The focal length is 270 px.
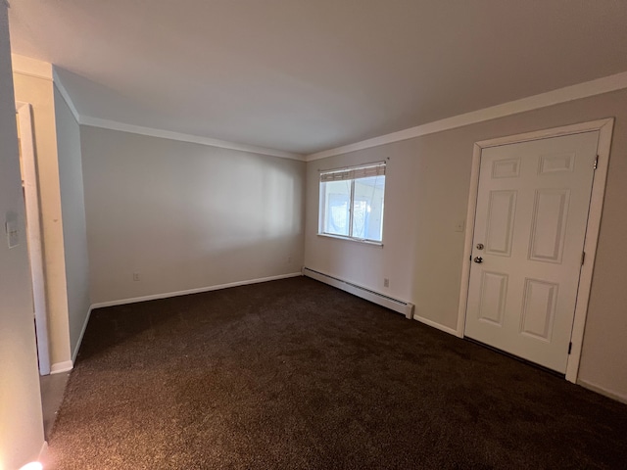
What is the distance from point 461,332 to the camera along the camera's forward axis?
2879 mm

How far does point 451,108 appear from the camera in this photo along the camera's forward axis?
8.53 ft

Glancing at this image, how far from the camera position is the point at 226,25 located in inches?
59.4

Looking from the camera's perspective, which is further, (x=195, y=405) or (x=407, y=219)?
(x=407, y=219)

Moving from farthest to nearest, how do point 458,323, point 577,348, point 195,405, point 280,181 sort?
1. point 280,181
2. point 458,323
3. point 577,348
4. point 195,405

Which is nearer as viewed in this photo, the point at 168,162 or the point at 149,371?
the point at 149,371

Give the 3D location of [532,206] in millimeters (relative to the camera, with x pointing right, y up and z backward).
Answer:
(1935, 255, -2367)

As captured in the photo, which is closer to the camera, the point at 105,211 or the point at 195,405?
the point at 195,405

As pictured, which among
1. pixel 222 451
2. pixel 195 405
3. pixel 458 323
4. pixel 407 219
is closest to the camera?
pixel 222 451

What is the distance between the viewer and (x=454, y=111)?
105 inches

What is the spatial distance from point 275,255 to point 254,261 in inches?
17.1

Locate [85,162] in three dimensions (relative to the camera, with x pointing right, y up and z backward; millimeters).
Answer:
(-2704, 866, -3180)

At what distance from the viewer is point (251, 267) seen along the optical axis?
4.64m

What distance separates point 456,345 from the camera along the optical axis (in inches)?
108

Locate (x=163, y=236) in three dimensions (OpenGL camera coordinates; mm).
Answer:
(-2117, -21, -3771)

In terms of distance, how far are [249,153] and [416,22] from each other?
3389mm

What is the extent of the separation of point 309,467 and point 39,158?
9.12ft

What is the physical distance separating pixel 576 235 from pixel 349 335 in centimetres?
216

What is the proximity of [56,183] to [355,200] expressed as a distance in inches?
136

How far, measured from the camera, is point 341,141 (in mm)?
3959

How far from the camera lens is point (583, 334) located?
2.12m

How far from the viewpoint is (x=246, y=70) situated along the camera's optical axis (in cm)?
198

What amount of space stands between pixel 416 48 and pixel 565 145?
61.6 inches
